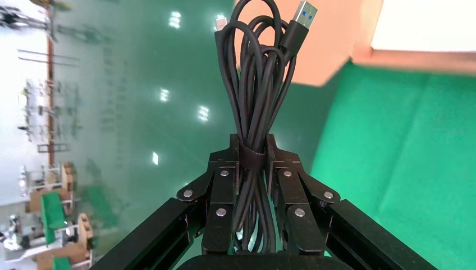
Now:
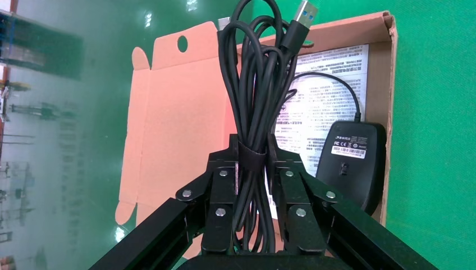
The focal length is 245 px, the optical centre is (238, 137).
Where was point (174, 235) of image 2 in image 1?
on the gripper
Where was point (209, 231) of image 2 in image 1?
on the gripper
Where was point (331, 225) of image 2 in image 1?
on the gripper
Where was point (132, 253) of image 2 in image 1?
on the gripper
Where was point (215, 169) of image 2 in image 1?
on the gripper
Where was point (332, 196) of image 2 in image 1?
on the gripper
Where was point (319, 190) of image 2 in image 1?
on the gripper
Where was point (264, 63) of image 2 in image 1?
moved
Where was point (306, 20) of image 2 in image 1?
moved
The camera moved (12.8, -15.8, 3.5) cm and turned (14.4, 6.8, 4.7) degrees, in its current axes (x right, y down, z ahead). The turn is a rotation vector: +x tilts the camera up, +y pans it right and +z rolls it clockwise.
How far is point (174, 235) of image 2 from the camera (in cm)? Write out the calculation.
Match in image 1: it moves with the camera, so can't triangulate
Depth by eye ≈ 9.4 cm
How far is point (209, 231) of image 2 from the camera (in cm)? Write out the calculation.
Match in image 1: it moves with the camera, so can't triangulate
Depth by eye ≈ 8.4 cm
